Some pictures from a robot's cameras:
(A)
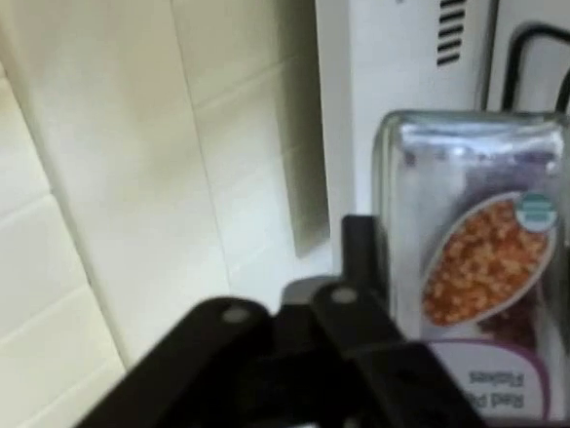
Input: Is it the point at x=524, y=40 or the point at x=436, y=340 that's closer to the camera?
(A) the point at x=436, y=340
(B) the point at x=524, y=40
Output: A
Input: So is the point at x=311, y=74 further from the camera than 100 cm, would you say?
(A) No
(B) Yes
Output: A
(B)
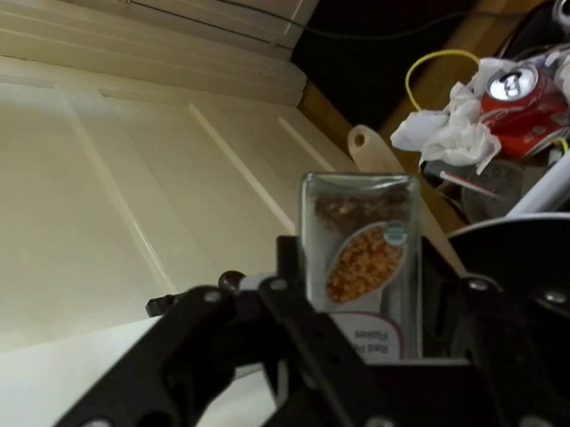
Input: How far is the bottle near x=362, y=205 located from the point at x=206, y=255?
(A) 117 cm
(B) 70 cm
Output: B
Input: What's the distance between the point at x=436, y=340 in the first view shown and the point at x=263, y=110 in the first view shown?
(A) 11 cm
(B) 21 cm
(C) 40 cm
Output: C
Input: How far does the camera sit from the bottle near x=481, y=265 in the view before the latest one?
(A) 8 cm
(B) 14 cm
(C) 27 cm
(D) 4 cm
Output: B
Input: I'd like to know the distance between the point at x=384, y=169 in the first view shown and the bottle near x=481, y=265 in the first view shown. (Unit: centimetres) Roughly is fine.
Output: 3 cm.
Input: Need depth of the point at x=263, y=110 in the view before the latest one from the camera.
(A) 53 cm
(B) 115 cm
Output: A
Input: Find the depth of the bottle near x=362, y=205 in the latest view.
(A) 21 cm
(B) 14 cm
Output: B
